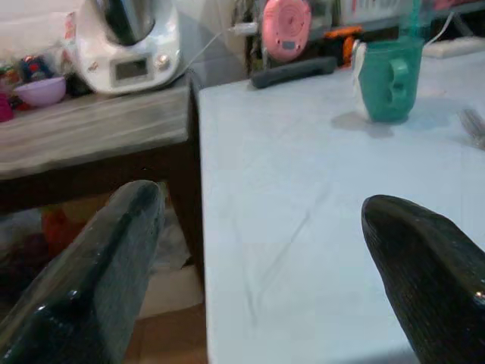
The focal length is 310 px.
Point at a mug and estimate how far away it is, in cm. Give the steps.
Pixel: (386, 66)
Opposite edges: (354, 79), (417, 79)
Apparent size = 417 − 354 = 63 px
Real size ≈ 6.9 cm
Depth = focal length × real size ÷ apparent size = 310 × 6.9 ÷ 63 = 34.0 cm
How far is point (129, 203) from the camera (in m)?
0.079
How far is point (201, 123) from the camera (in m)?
0.514
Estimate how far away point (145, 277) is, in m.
0.086
